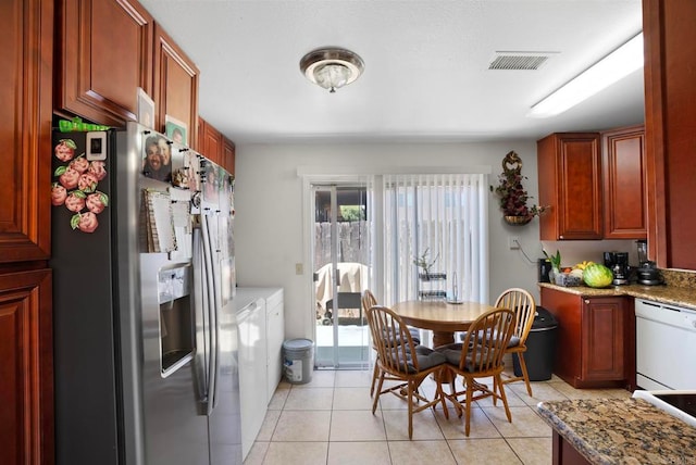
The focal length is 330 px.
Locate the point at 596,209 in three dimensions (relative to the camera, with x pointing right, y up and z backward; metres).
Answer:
(2.41, 0.23, -3.23)

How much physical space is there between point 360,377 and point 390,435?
3.26 feet

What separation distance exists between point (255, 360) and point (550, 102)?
9.23 ft

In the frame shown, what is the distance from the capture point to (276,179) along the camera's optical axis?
356 centimetres

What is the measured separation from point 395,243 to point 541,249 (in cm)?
156

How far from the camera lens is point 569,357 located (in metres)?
3.06

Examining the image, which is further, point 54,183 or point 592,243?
point 592,243

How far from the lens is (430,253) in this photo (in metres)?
3.51

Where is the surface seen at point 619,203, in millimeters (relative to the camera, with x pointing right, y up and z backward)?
(2543, 270, -3129)

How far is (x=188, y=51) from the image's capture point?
5.77 feet

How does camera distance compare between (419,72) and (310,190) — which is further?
(310,190)

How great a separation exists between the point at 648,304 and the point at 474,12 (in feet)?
8.99

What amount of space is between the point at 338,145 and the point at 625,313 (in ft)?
10.1

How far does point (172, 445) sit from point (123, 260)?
2.37ft

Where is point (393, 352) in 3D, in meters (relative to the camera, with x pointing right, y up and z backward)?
(0.34, -0.89, -2.48)

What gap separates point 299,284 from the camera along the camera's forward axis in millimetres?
3547

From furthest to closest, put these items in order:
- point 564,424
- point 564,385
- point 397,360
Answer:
point 564,385 → point 397,360 → point 564,424

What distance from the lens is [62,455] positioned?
104 cm

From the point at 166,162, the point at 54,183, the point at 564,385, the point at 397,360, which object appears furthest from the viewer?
the point at 564,385

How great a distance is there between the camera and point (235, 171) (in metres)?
3.55

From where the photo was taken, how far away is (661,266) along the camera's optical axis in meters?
0.78

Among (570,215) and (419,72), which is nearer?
(419,72)

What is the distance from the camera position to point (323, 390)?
3066 mm
